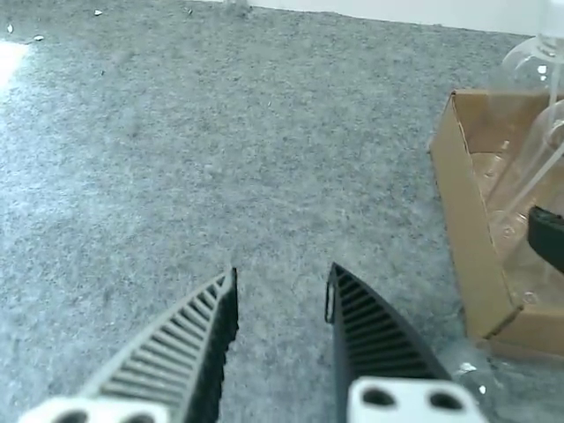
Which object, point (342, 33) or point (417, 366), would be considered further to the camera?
point (342, 33)

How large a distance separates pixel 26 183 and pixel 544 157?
31.9 cm

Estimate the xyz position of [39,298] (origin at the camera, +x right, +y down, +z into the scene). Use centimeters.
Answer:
(-13.7, 4.7, 22.6)

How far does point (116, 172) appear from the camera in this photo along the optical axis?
10.68 inches

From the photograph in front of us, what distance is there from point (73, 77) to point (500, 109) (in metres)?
0.319

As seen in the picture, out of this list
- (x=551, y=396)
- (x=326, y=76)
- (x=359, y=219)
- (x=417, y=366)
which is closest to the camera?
(x=417, y=366)

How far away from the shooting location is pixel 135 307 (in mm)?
219

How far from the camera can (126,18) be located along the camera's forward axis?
367 mm

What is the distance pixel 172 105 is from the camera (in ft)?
0.995

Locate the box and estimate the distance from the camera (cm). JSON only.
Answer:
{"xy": [476, 238], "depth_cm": 19.6}

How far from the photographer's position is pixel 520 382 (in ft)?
0.606

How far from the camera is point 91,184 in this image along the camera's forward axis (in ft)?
0.875

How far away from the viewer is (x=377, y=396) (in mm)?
76

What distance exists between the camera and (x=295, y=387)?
0.192 meters

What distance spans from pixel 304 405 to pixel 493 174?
0.175m

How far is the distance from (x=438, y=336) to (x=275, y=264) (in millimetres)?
92

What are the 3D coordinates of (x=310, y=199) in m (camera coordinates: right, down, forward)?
(0.019, -0.010, 0.248)

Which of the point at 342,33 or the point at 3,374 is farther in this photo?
the point at 342,33
